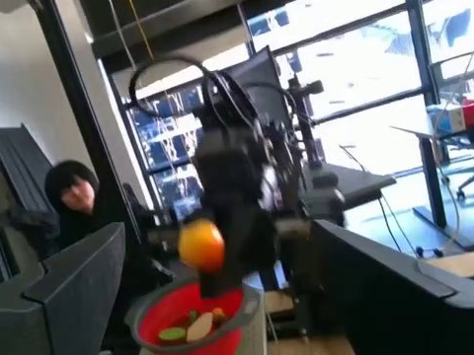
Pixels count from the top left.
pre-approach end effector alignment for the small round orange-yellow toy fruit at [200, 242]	Left 5 millimetres, down 65 millimetres
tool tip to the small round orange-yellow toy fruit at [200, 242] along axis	97 millimetres
